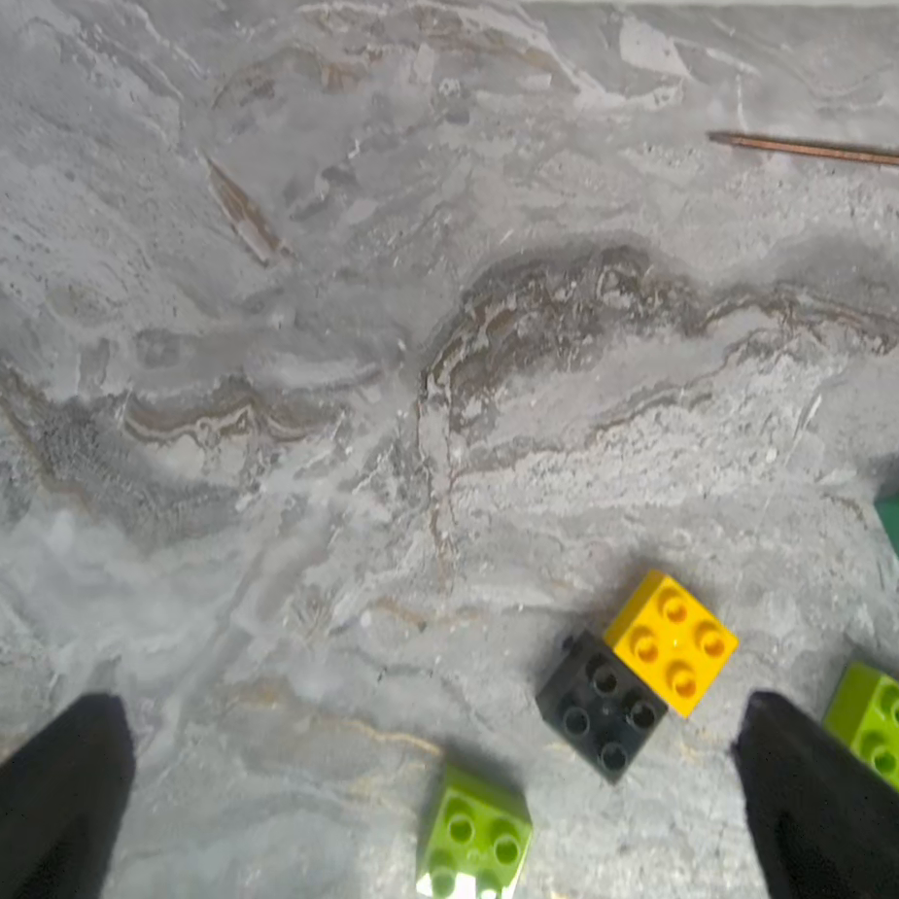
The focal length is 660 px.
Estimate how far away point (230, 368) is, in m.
0.266
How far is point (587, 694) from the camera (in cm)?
22.7
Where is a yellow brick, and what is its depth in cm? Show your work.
Position in the image: (671, 640)
Opposite edges: (639, 676), (703, 607)
Size in the image = sqrt((703 - 639)^2 + (676 - 607)^2) = 94 px
Real size: about 3.2 cm
Distance from the camera = focal length * real size / size in the image = 660 * 3.2 / 94 = 22.5 cm
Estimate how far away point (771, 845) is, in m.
0.090
